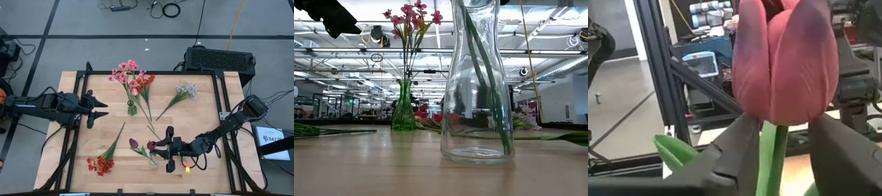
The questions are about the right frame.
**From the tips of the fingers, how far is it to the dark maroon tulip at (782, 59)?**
2.9 centimetres

